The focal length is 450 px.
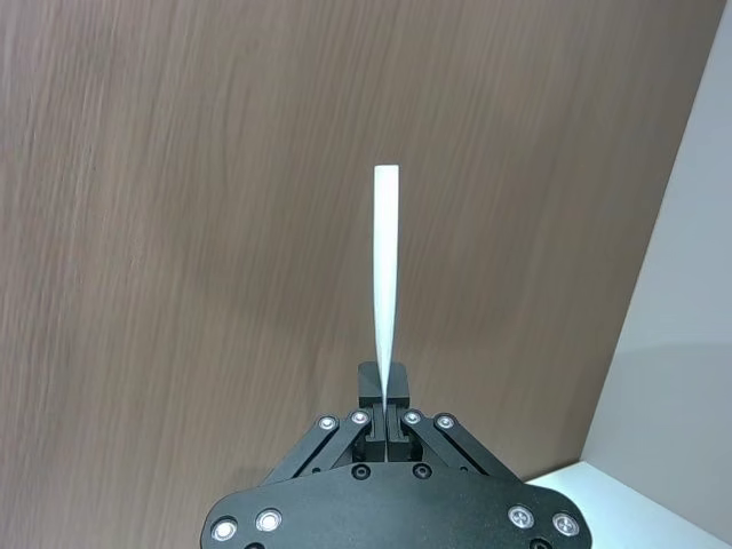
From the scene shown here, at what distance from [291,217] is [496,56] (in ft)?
0.718

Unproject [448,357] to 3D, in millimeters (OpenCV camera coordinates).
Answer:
(82, 79, 441)

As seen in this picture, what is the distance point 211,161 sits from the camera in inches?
9.86

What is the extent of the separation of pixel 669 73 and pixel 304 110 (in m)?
0.491

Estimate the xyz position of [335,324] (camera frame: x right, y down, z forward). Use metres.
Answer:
(-0.022, 0.036, 0.341)

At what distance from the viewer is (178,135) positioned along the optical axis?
236 millimetres

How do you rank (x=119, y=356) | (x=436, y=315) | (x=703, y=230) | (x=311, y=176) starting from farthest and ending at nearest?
(x=703, y=230) > (x=436, y=315) > (x=311, y=176) > (x=119, y=356)

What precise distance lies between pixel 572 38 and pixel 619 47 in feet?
0.273

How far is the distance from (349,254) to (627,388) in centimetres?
53.3

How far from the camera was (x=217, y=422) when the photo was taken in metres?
0.302

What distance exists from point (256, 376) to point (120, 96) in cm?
18.9

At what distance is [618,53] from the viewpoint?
1.486 feet

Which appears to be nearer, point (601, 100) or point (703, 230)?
point (601, 100)

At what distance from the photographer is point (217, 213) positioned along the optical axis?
0.261 metres

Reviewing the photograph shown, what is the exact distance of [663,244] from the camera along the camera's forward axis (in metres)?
0.608

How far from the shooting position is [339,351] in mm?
352

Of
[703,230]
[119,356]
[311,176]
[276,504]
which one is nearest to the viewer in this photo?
[276,504]

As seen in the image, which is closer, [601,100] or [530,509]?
[530,509]

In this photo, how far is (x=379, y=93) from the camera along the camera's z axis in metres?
0.306

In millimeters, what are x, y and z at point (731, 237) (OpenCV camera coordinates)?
(440, -47, 535)

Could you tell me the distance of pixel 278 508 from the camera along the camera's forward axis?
0.109 meters

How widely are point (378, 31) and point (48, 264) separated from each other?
0.236 meters
